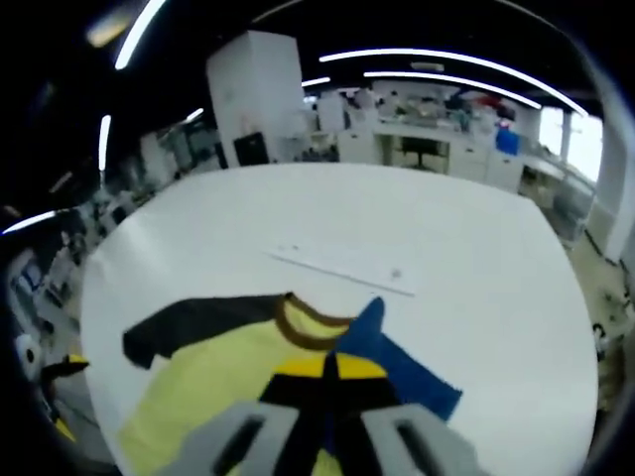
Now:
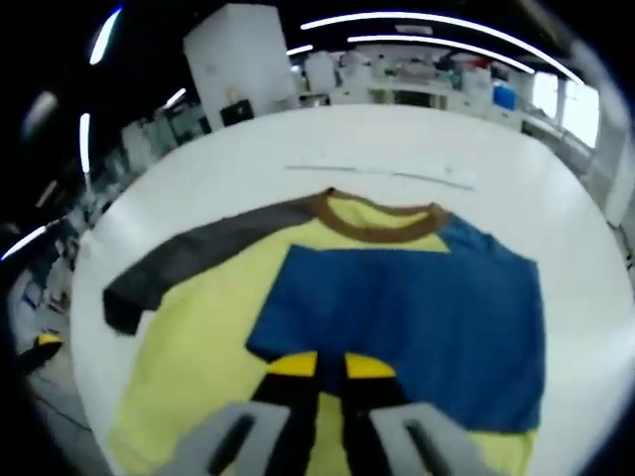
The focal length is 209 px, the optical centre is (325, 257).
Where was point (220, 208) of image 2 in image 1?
[213, 284]
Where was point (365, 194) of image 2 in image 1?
[313, 302]
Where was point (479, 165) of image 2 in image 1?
[436, 261]
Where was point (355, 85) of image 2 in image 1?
[363, 129]
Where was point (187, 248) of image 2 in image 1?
[186, 315]
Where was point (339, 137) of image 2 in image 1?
[319, 219]
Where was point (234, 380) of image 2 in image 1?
[213, 412]
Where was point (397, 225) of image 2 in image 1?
[324, 335]
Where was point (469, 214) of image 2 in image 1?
[393, 327]
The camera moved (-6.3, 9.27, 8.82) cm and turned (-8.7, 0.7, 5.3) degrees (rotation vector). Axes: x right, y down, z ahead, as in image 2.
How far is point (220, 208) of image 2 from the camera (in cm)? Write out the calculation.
In image 1: (213, 284)
Lens distortion: too large to triangulate
Depth by eye ≈ 28.4 cm
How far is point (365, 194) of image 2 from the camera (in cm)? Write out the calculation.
In image 1: (313, 302)
Lens distortion: small
With the camera's turn undone = (313, 302) rotated by (8.7, -0.7, -5.3) degrees = (313, 271)
Parallax in y = 271 − 194 = 77 px
Pixels from centre = 271 − 257 = 14 px
Depth = (focal length × move down − pixels from centre × move ahead) / parallax = (209 × 9.27 − 14 × 8.82) / 77 = (1937.43 − 123.48) / 77 = 1813.95 / 77 = 23.6 cm
